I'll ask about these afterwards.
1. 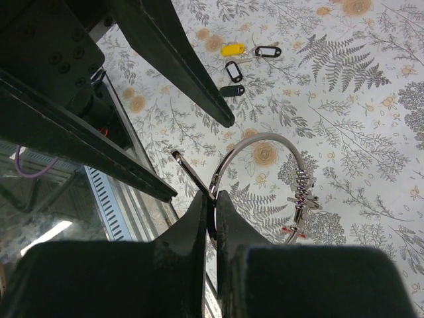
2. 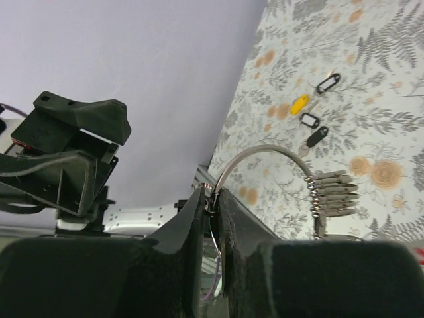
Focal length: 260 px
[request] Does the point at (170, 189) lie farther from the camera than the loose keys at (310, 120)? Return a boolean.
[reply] true
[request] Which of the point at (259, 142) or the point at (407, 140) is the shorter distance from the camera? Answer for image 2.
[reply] the point at (407, 140)
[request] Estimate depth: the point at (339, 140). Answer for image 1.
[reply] 39.6cm
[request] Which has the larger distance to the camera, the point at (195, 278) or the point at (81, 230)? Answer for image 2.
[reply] the point at (81, 230)
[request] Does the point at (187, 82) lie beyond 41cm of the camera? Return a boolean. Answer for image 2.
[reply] true
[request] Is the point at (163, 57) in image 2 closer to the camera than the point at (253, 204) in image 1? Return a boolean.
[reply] false
